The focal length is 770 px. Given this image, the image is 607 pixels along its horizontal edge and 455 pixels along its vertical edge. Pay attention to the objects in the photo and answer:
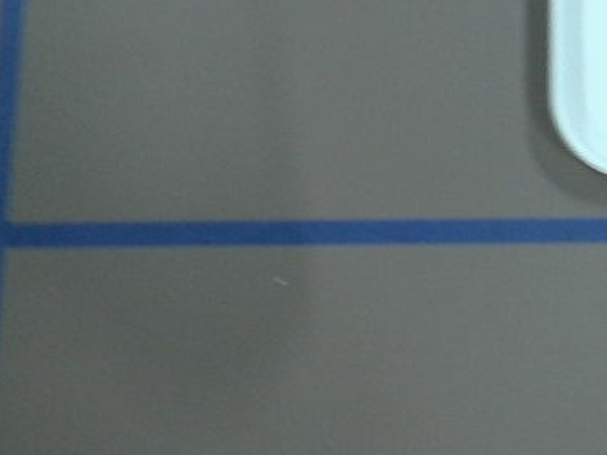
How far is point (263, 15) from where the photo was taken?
0.32 meters

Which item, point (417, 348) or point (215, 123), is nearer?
point (417, 348)

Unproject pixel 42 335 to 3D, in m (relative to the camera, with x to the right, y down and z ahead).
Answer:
(-0.101, 0.042, 0.311)

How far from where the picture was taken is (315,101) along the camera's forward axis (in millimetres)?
312

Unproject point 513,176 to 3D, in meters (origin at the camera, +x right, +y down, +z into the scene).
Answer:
(0.083, -0.020, 0.298)

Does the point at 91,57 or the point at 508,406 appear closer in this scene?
the point at 508,406

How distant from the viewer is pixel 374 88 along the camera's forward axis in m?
0.31

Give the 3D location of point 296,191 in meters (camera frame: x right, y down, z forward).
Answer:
(-0.002, -0.014, 0.308)

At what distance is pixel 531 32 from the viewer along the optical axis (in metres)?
0.30

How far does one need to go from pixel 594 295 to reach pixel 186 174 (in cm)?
16.8

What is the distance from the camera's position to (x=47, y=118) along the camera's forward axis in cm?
32.4

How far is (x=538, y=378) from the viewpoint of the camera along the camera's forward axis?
0.29 m

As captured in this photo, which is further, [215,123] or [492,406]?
[215,123]

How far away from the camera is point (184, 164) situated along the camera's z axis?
1.032 feet

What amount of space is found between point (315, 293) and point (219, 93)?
90 millimetres

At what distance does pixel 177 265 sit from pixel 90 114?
0.234 feet

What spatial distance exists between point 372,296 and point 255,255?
49 millimetres

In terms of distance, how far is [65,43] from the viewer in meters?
0.33

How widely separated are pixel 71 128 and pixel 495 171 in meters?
0.17

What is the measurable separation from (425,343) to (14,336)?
0.524ft

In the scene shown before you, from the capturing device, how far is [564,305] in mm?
290
